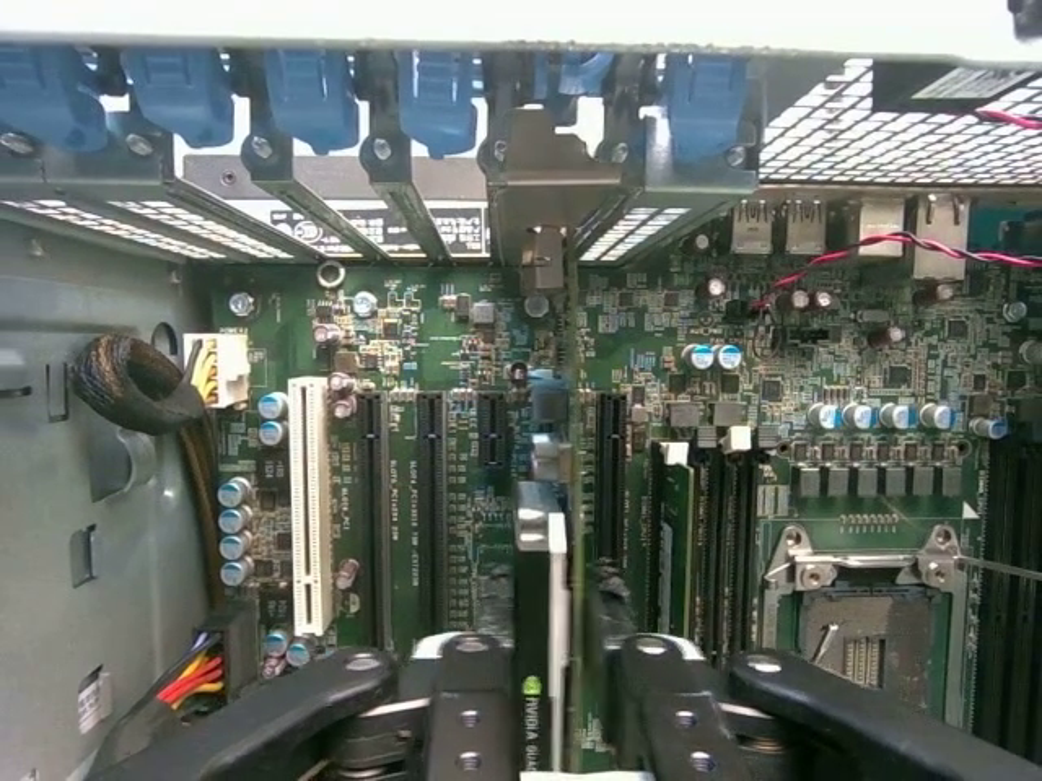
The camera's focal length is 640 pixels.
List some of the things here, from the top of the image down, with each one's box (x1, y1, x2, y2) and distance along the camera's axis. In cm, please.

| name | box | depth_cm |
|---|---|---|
| blue plastic latch | [0, 44, 107, 151] | 9.4 |
| blue plastic latch | [122, 47, 234, 148] | 9.5 |
| blue plastic latch | [265, 49, 360, 155] | 9.5 |
| blue plastic latch | [396, 52, 477, 159] | 9.8 |
| blue plastic latch | [663, 54, 747, 163] | 9.7 |
| white PCI slot | [288, 377, 334, 636] | 20.9 |
| black expansion slot | [417, 392, 448, 635] | 22.2 |
| silver cylindrical capacitor | [257, 392, 288, 420] | 21.2 |
| black expansion slot | [477, 392, 510, 469] | 21.8 |
| black expansion slot | [594, 394, 627, 563] | 21.7 |
| black expansion slot | [357, 394, 392, 648] | 21.8 |
| silver cylindrical capacitor | [808, 402, 840, 431] | 22.1 |
| silver cylindrical capacitor | [920, 404, 954, 430] | 22.2 |
| silver cylindrical capacitor | [879, 404, 912, 430] | 22.1 |
| silver cylindrical capacitor | [842, 404, 873, 431] | 22.0 |
| silver cylindrical capacitor | [257, 420, 288, 447] | 21.3 |
| silver cylindrical capacitor | [217, 477, 252, 508] | 21.4 |
| silver cylindrical capacitor | [218, 506, 252, 534] | 21.4 |
| silver cylindrical capacitor | [218, 530, 252, 561] | 21.5 |
| silver cylindrical capacitor | [220, 556, 254, 587] | 21.5 |

